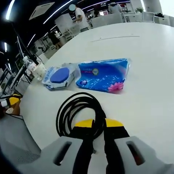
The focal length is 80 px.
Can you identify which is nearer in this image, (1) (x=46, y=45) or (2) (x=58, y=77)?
(2) (x=58, y=77)

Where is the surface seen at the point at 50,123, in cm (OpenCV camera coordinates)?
(-10.4, 10.2, 18.0)

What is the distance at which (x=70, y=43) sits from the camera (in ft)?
2.182

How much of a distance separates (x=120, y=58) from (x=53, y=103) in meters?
0.256

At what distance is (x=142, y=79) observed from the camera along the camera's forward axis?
0.457 ft

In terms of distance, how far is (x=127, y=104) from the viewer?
5.01 inches

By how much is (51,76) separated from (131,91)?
1.017 feet

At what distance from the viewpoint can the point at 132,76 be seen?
158 millimetres

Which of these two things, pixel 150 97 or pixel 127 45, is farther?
pixel 127 45

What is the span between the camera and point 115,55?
9.22 inches

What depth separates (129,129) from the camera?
0.099m

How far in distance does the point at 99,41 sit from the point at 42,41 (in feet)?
17.629

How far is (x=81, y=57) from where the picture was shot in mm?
328

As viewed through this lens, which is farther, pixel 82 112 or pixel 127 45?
pixel 127 45

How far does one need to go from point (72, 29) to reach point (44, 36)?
279.4cm

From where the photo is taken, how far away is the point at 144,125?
0.089 metres

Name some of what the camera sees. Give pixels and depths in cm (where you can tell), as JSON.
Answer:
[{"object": "tissue pack", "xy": [104, 74], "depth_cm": 18.7}, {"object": "cable", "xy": [67, 109]}, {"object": "cup", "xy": [40, 70], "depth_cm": 32.4}]

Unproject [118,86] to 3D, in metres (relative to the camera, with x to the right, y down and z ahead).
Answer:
(0.063, -0.001, 0.146)
